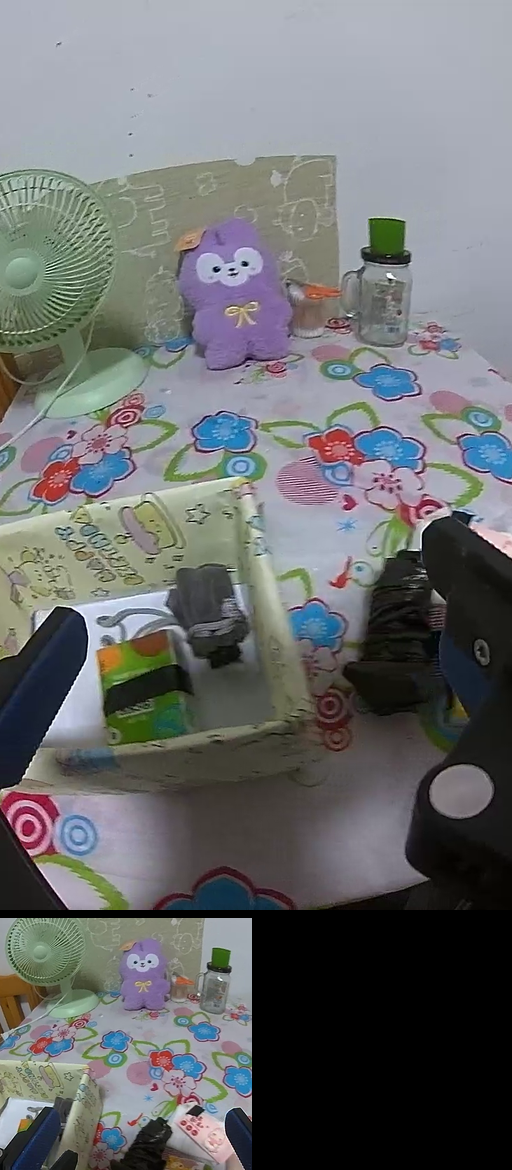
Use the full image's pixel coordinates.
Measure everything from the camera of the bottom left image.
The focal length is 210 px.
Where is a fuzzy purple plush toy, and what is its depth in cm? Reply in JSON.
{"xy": [142, 978], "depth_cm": 56.2}
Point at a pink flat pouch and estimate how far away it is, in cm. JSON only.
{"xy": [207, 1134], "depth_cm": 26.3}
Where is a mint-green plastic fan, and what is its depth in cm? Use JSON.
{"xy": [47, 954], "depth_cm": 42.2}
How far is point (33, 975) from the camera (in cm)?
45.9
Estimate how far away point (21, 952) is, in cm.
41.7
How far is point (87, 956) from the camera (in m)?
0.646
